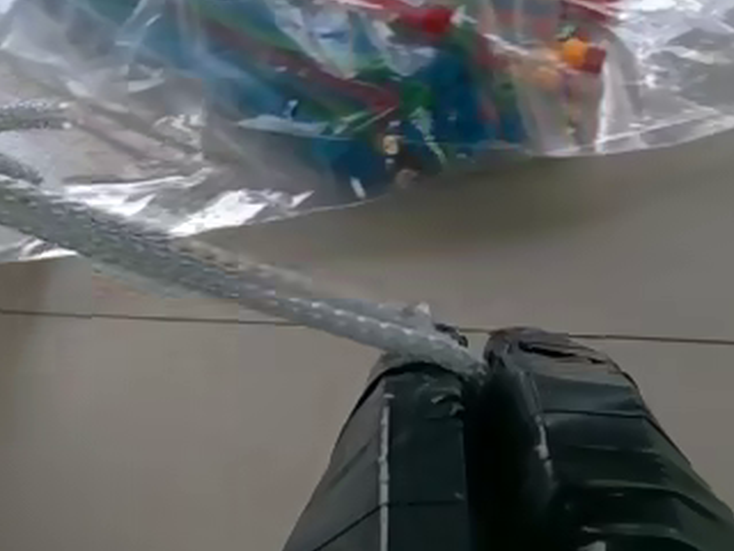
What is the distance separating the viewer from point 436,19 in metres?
0.318

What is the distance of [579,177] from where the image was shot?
1.078 ft

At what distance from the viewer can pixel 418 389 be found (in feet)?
0.264

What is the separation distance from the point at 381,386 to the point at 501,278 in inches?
8.41

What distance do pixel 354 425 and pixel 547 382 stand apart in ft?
0.057

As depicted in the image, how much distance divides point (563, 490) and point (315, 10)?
274 mm

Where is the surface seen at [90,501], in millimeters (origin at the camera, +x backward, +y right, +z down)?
(-231, -70, 57)

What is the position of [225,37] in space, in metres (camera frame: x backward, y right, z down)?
(-0.317, -0.049, -0.083)

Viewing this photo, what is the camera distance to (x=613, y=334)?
0.907ft

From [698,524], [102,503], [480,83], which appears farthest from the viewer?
[480,83]

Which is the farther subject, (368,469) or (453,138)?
(453,138)

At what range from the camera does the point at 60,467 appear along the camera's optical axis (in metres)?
0.238

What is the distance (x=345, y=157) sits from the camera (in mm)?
318

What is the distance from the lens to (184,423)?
9.91 inches

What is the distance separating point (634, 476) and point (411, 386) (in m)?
0.022

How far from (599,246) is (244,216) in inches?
4.72

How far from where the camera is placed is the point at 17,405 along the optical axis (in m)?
0.252

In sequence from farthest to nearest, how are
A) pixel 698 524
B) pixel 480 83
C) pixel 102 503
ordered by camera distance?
1. pixel 480 83
2. pixel 102 503
3. pixel 698 524

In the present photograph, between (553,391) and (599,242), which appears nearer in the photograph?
(553,391)

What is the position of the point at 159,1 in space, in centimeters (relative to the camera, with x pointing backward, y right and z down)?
(-31.9, -7.3, -9.7)

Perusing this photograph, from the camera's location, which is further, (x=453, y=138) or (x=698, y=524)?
(x=453, y=138)

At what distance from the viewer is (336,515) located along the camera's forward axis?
0.224ft

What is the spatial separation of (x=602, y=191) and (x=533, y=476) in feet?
0.885
